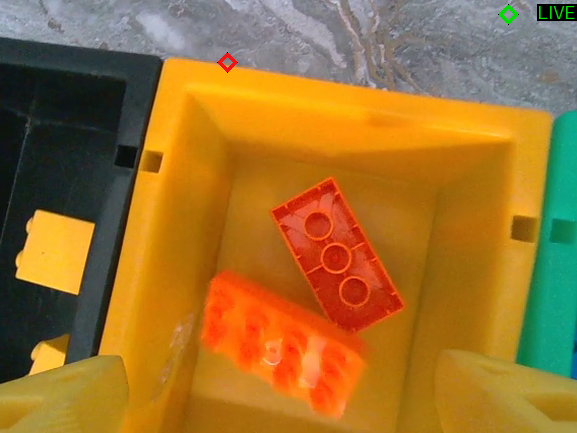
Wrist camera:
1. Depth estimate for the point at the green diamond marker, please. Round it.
Approximately 0.20 meters.
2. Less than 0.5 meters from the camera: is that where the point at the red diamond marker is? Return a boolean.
True
